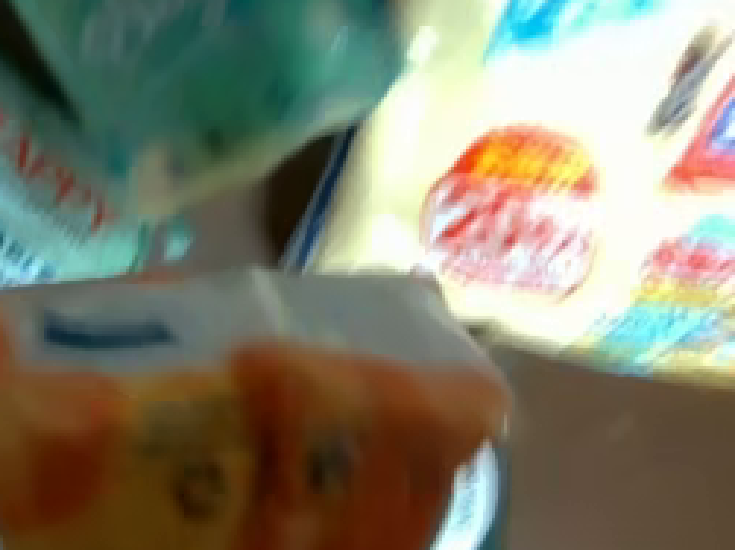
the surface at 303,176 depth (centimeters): 21
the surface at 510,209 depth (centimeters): 19
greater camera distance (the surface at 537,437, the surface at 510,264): surface at 537,437
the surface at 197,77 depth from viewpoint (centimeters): 15
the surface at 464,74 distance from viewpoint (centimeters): 18
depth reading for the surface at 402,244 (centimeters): 19
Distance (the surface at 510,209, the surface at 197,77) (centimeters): 7
